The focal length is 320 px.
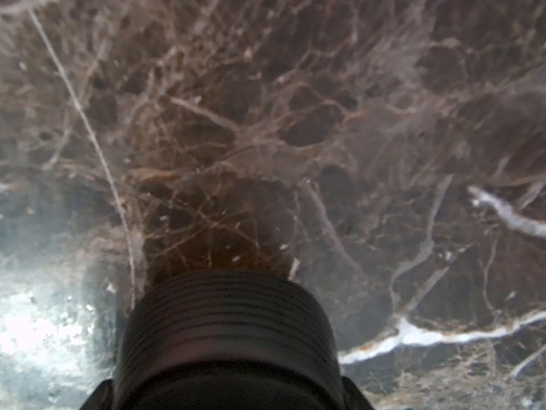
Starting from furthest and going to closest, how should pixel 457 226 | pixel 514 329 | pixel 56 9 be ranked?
pixel 514 329 > pixel 457 226 > pixel 56 9

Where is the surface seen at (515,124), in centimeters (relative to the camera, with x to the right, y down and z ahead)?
(6.5, -2.1, 10.2)

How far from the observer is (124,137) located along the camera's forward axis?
73 mm

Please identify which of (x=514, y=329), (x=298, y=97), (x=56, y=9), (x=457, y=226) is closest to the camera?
(x=56, y=9)

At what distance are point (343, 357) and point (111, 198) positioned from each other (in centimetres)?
8.7

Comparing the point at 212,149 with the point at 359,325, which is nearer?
the point at 212,149

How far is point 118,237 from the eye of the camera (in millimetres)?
80

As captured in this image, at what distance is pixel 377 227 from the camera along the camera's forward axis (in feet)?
0.329

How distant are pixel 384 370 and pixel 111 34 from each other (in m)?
0.125

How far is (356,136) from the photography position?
9.0 centimetres

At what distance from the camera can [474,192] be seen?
0.106 m

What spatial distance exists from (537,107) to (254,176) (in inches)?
3.16

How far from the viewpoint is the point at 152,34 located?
0.069 meters

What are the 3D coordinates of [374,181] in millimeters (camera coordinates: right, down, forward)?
(27, -6, 96)

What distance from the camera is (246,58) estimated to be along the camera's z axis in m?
0.076

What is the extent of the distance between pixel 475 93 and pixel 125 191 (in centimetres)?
9.5

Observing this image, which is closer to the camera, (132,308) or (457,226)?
(132,308)

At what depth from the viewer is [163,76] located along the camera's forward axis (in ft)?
0.237

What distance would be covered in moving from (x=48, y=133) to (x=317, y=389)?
0.081m

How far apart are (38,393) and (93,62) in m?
0.090

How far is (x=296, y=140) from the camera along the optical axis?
0.086 metres

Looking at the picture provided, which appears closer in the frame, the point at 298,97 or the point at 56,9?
the point at 56,9

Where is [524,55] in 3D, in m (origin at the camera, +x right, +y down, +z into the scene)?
(0.064, -0.036, 0.097)
